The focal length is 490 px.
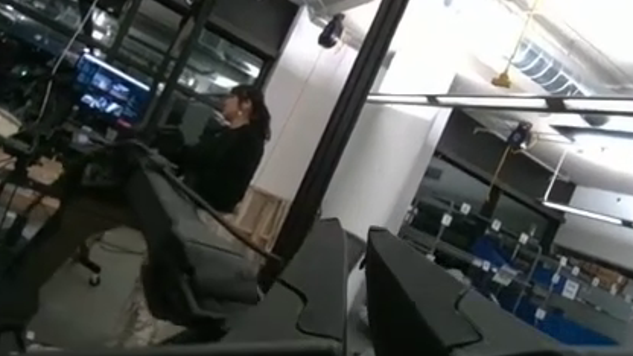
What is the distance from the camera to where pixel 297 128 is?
4.632 meters

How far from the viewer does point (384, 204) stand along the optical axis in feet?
13.877

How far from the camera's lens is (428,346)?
0.216ft

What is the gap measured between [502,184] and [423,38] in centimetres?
201.8

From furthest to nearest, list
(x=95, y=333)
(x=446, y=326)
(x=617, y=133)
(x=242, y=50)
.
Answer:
(x=242, y=50) > (x=617, y=133) > (x=95, y=333) > (x=446, y=326)

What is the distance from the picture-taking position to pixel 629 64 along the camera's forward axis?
3.183 metres

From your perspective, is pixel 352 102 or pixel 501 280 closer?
pixel 352 102

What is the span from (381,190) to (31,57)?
3.035 m

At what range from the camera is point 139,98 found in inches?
124.68

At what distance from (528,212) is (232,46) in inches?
134.47

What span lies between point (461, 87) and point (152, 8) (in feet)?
8.841

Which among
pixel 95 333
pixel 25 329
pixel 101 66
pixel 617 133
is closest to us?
pixel 25 329

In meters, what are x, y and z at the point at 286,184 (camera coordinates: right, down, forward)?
(-0.279, 0.063, 4.679)

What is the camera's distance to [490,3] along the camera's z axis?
3141 mm

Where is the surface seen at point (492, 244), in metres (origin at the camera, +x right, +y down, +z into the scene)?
(1.726, 0.649, 4.834)

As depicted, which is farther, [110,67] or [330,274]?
[110,67]

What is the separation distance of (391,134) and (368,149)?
0.238m

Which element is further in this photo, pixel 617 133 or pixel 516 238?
pixel 516 238

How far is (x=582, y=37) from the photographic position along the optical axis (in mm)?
3154

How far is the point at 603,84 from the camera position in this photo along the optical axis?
3.409m

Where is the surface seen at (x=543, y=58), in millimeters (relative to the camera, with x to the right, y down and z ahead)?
(1503, -789, 3211)

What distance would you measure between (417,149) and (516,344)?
170.18 inches

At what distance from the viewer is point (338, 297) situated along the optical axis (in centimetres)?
7.2
